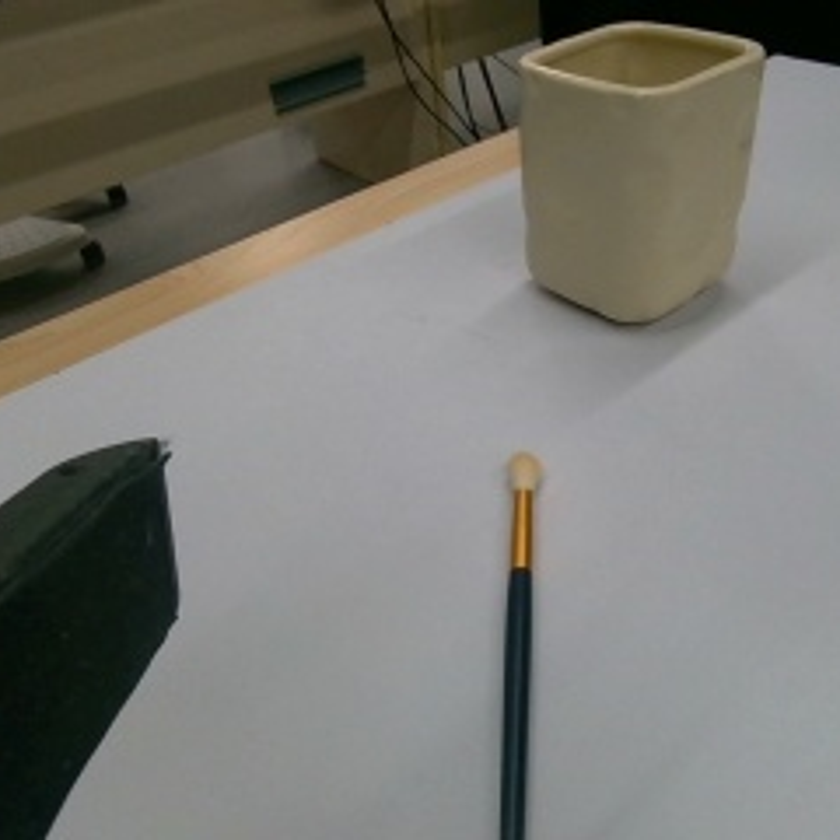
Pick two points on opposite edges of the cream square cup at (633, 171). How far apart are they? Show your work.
Physical span ≈ 9.8 cm
Edge pixels: (524, 156), (746, 188)
Span in pixels = √((746 - 524)² + (188 - 156)²) = 224 px
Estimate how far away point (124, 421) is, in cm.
33.4
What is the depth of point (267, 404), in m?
0.335
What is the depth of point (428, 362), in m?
0.347
